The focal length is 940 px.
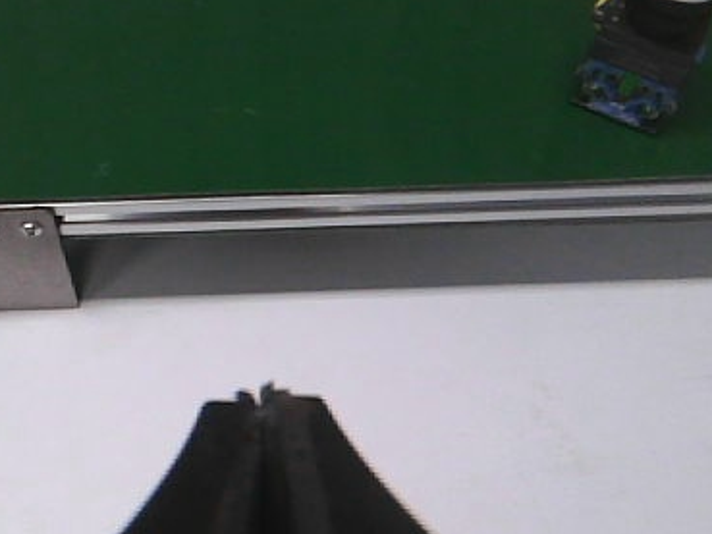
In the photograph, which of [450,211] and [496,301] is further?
[496,301]

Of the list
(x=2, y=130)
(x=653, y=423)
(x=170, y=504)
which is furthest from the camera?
(x=653, y=423)

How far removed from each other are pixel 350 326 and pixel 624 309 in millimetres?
112

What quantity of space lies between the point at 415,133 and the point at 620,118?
0.075 meters

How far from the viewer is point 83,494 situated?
0.338 metres

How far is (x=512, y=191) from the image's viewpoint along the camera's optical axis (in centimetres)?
34.3

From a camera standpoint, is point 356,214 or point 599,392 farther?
point 599,392

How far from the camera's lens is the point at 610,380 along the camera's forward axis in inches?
15.13

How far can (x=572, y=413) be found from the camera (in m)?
0.376

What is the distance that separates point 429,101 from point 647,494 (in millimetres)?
165

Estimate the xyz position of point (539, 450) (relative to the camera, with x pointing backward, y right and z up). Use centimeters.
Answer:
(-36.7, 6.8, -6.9)

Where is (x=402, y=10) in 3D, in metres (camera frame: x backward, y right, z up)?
(-0.385, 0.018, 0.104)

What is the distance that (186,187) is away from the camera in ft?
1.079

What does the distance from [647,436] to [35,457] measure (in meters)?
0.229

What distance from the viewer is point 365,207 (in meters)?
0.340

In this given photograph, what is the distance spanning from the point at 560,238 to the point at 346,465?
0.332 m

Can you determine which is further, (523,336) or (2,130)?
(523,336)

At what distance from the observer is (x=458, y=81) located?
36.7cm

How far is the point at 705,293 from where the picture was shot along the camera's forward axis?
40.9cm

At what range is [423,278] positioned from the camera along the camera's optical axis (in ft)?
1.319

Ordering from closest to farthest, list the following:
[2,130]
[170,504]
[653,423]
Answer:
[170,504] < [2,130] < [653,423]

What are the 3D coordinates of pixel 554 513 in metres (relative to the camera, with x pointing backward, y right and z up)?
(-0.355, 0.071, -0.089)

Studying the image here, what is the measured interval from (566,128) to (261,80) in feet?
0.376
